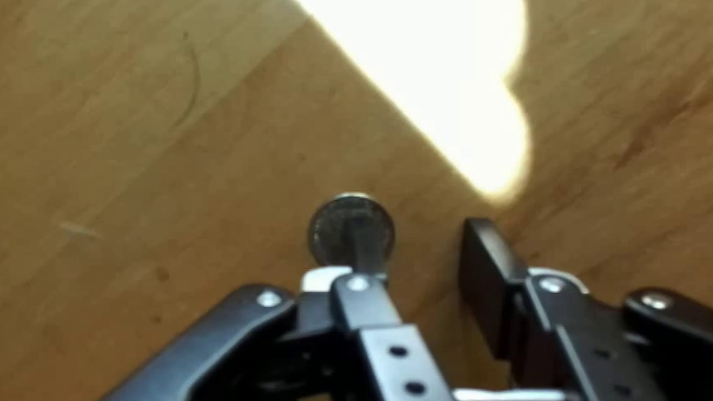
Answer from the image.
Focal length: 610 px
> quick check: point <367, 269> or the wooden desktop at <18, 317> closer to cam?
point <367, 269>
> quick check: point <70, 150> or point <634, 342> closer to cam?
point <634, 342>
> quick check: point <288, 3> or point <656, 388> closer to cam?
point <656, 388>
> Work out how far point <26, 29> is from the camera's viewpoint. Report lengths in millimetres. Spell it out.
one hundred forty-seven millimetres
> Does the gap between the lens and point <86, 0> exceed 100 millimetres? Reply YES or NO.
YES
